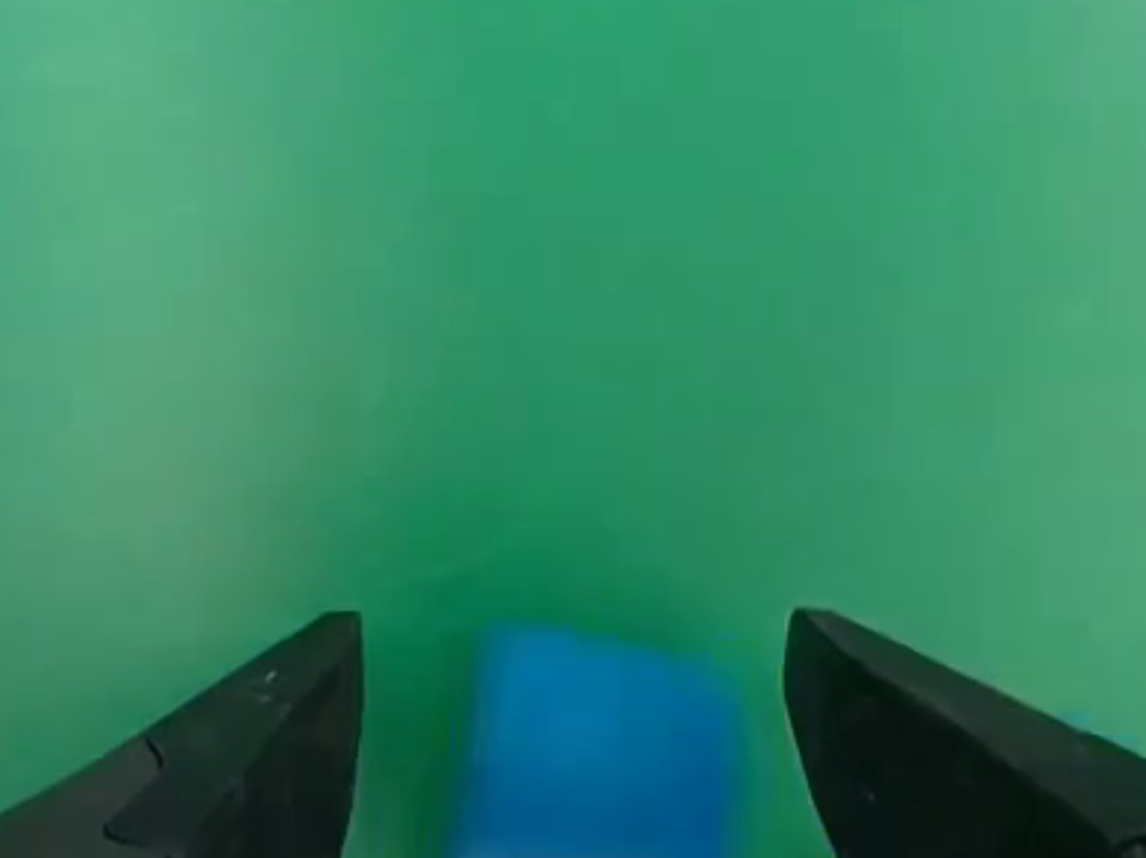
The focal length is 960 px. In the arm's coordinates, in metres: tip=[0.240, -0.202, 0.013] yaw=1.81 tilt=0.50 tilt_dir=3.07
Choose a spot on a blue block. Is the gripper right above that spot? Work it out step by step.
Blue block: at (595, 797)
Where the gripper would land: (546, 658)
Offset right in the image ≈ 0.005 m
Offset up in the image ≈ -0.017 m
Image right, in the arm's axes = (cos(yaw), sin(yaw)) = (cos(1.81), sin(1.81)) = (-0.237, 0.972)
Image up, in the arm's axes = (-sin(yaw), cos(yaw)) = (-0.972, -0.237)
Move = offset right · image right + offset up · image up = 0.005 · (-0.237, 0.972) + (-0.017) · (-0.972, -0.237) = (0.015, 0.009) m
Target = tip + move = (0.240, -0.202) + (0.015, 0.009) = (0.255, -0.193) m
Length of the move = √(0.015² + 0.009²) = 0.017 m
Lined up (within 0.02 m)? 0.017 < 0.02, so yes
